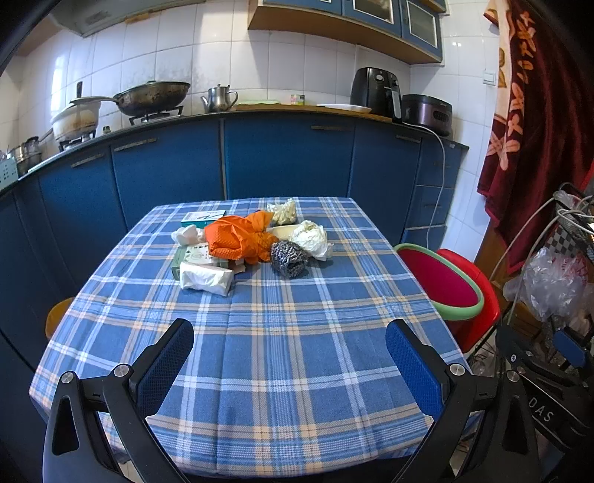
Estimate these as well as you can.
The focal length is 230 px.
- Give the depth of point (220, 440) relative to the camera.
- Seen from the camera, point (220, 440) lies at a depth of 13.7 cm.
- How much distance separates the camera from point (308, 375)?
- In this image, the depth of point (308, 375) is roughly 20.0 cm.
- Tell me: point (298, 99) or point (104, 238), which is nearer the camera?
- Of the two, point (298, 99) and point (104, 238), the one nearest the camera is point (104, 238).
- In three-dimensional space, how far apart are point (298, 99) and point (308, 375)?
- Point (298, 99) and point (308, 375) are 121.9 cm apart.
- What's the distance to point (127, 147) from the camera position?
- From where the picture was taken, point (127, 147) is about 52.1 cm away.
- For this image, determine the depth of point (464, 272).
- The camera is separated from point (464, 272) by 47.5 cm.
